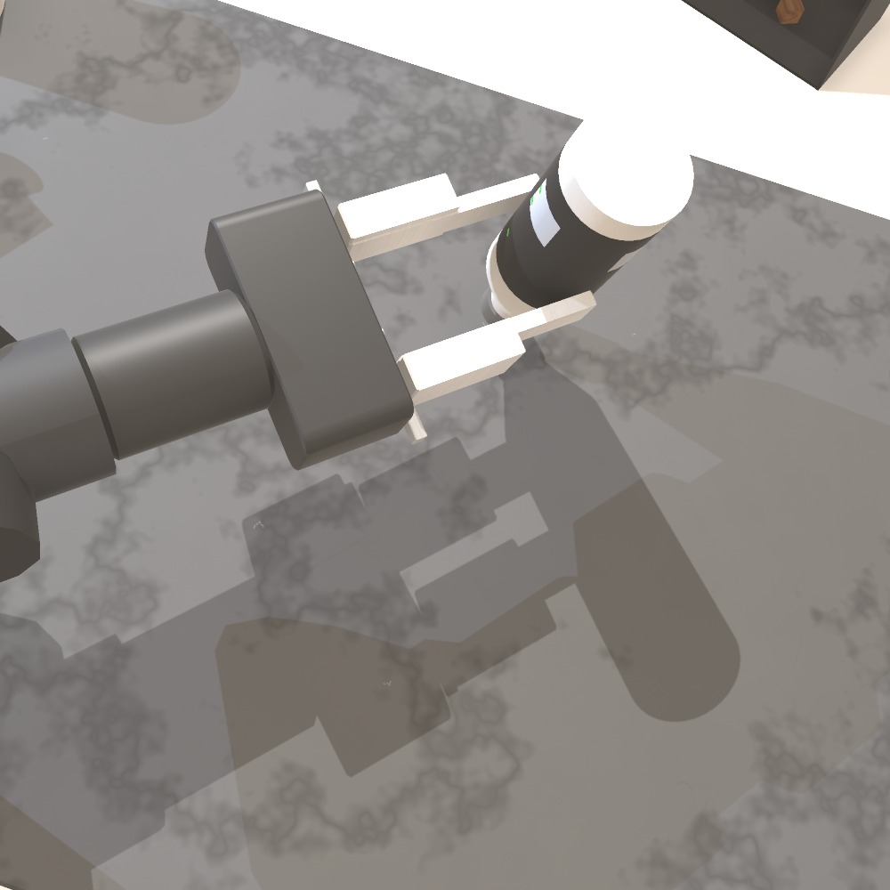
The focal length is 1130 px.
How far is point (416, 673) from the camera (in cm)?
57.3
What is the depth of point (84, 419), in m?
0.451
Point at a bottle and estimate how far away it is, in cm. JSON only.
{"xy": [588, 211], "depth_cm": 47.7}
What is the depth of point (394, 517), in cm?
60.4
